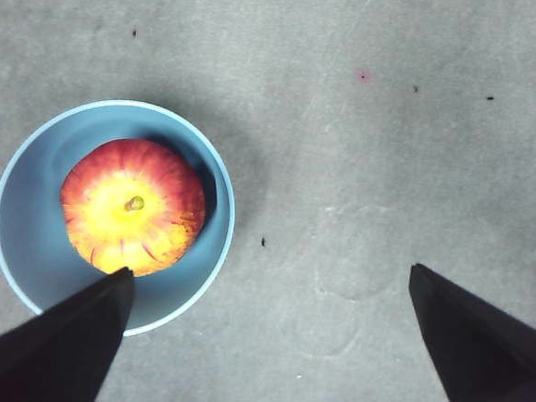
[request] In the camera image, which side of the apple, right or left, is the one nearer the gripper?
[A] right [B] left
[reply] A
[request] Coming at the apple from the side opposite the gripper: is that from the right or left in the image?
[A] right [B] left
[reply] B
